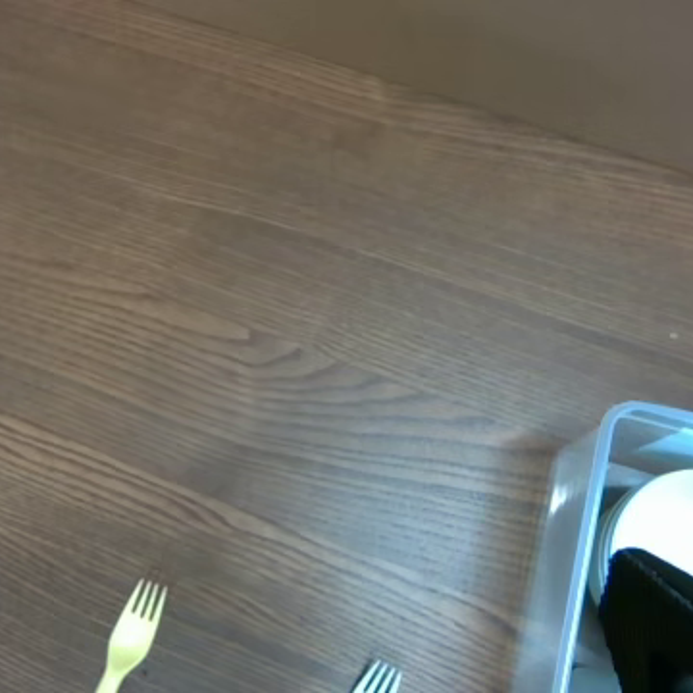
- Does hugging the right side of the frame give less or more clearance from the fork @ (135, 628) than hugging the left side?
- more
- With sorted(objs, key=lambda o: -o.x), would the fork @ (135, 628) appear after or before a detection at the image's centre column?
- after
